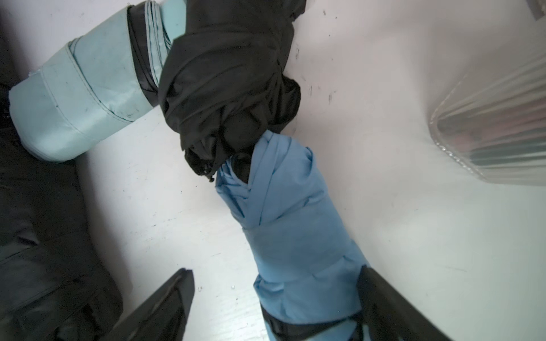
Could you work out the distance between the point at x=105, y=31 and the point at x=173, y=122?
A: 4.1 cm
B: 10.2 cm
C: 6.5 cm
B
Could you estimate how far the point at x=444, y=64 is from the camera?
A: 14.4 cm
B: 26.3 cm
A
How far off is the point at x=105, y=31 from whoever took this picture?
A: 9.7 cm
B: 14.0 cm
B
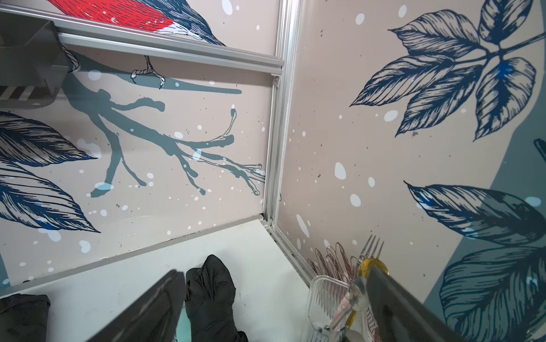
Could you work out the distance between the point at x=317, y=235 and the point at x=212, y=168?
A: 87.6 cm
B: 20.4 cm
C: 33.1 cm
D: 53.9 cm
C
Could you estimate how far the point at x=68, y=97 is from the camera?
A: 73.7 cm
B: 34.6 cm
B
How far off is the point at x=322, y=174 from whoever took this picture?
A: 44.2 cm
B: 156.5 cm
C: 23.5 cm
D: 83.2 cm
A
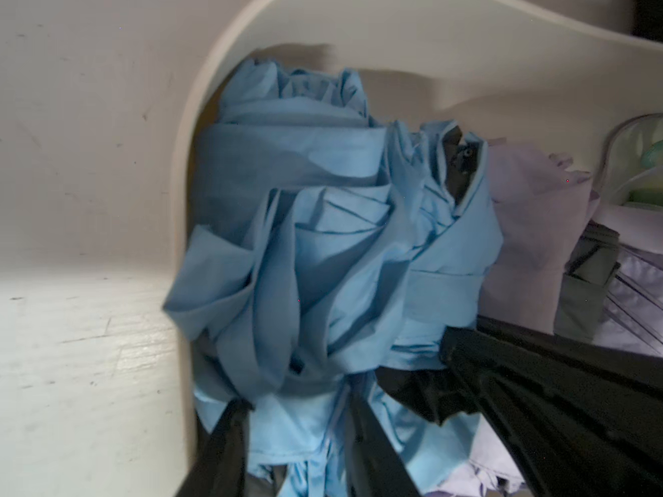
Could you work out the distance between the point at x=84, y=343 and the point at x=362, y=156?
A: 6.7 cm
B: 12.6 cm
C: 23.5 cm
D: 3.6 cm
B
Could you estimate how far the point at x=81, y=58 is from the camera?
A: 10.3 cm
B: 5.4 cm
A
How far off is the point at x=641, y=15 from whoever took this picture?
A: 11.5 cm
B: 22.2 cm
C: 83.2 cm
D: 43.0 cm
B
